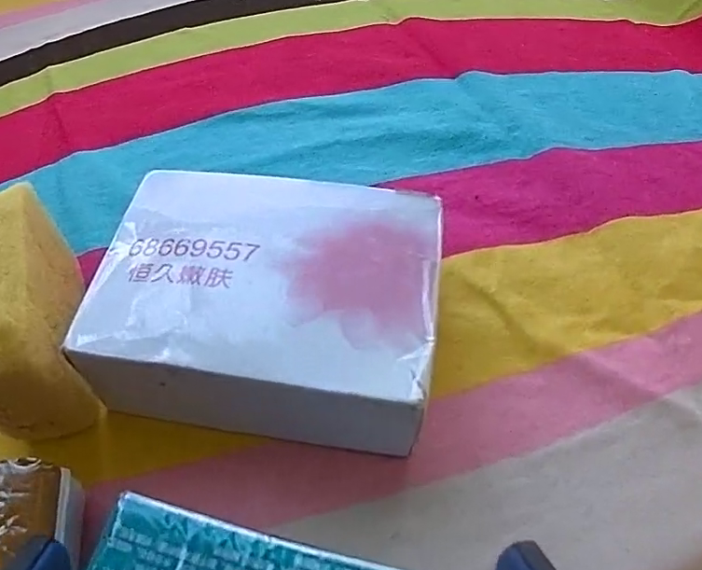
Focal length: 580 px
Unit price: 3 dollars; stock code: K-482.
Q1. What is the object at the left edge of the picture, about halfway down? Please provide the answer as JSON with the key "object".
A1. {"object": "yellow sponge-like block"}

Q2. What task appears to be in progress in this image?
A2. A gripper appears to be positioned to pick up or move items on a striped cloth.

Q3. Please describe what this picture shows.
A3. The picture shows a white box with printed characters and a pink splash design on a colourful striped cloth, with a yellow sponge-like block to its left and parts of a brown package and a teal box at the bottom edge.

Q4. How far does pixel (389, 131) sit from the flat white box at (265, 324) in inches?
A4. 5.1 inches

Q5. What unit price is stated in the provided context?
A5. 3 dollars

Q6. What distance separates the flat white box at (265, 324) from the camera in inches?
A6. 5.1 inches

